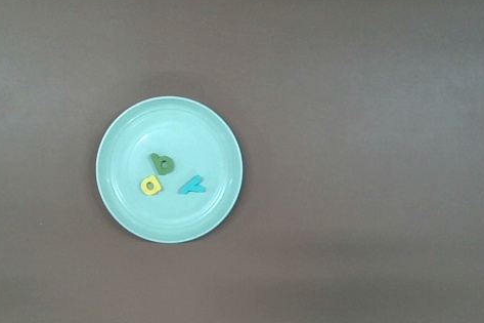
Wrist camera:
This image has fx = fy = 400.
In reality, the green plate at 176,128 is 19.8 cm wide.
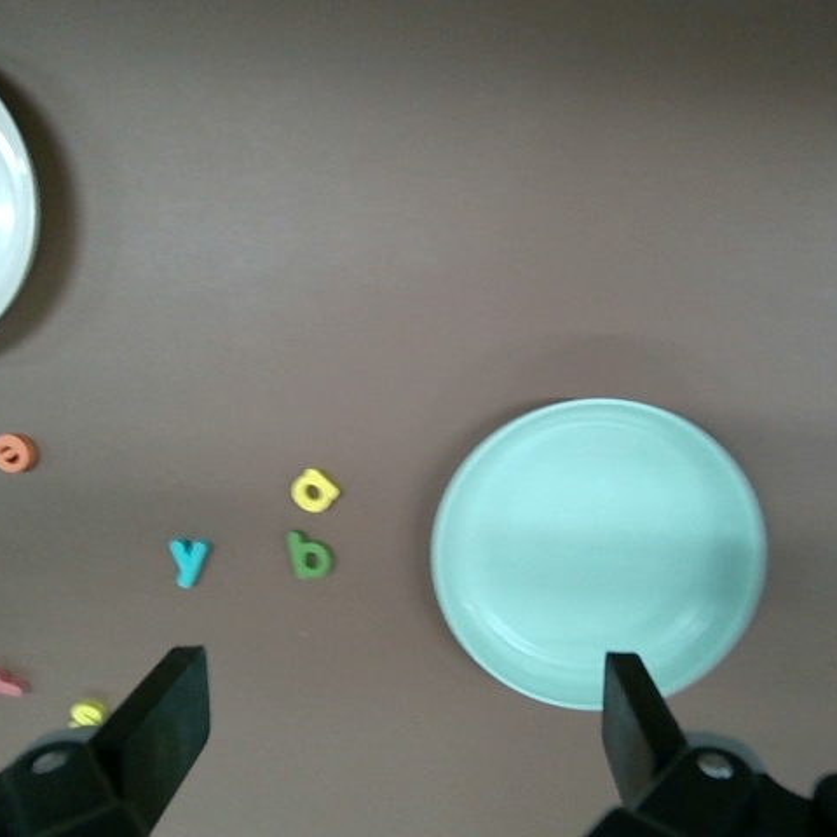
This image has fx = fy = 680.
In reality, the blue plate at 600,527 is 20.1 cm wide.
